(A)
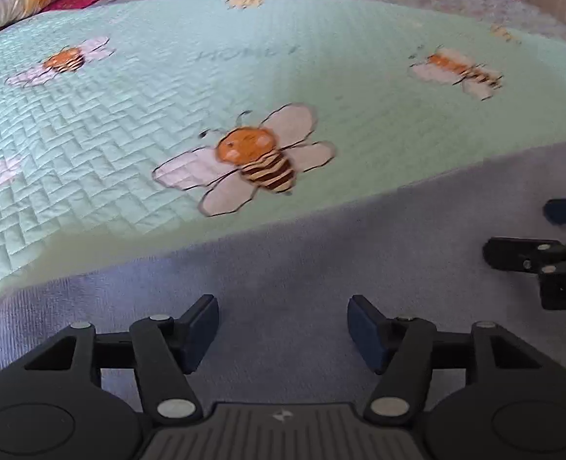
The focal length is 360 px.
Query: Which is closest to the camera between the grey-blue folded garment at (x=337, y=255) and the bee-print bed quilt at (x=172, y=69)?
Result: the grey-blue folded garment
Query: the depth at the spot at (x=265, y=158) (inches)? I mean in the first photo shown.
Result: 10.6 inches
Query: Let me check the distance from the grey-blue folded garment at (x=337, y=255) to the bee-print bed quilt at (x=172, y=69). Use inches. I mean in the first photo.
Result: 12.8 inches
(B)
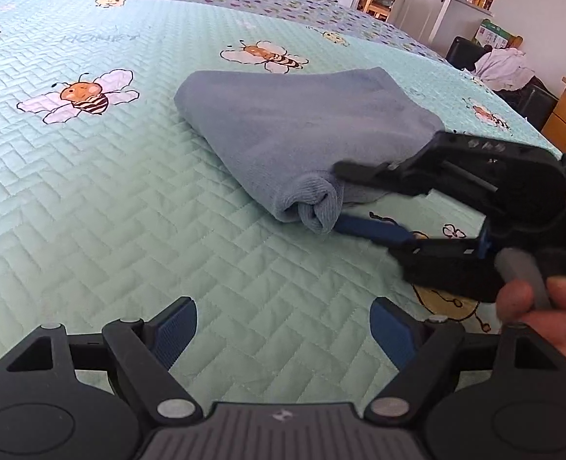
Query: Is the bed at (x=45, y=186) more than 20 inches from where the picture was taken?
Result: no
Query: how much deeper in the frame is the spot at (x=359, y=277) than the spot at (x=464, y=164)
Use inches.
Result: 3.0 inches
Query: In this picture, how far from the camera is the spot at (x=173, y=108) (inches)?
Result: 13.9 inches
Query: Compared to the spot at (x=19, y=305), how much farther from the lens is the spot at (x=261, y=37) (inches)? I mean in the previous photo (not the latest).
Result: 12.7 inches
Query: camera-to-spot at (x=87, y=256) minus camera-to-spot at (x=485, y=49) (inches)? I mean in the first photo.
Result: -12.1 inches
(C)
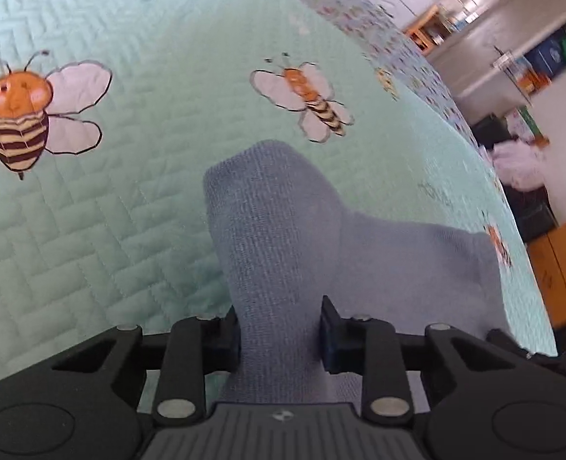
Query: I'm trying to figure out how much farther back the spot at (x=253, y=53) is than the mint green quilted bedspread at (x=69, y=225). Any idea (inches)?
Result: 8.8 inches
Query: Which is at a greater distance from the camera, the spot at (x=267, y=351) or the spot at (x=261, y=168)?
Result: the spot at (x=261, y=168)
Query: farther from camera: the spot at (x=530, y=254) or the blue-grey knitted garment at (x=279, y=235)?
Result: the spot at (x=530, y=254)
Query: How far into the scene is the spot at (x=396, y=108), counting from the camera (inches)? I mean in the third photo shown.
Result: 26.4 inches
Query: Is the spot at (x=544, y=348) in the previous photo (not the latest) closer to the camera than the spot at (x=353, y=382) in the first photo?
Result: yes
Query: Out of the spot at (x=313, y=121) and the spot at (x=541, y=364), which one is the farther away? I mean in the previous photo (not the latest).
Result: the spot at (x=313, y=121)
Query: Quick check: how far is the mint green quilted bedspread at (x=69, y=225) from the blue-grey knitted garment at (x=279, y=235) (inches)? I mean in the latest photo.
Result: 4.7 inches
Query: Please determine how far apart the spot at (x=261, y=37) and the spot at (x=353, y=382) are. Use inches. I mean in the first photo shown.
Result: 18.5 inches
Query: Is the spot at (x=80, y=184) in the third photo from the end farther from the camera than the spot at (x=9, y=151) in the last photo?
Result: yes
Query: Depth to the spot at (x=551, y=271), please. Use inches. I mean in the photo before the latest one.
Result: 6.4 inches
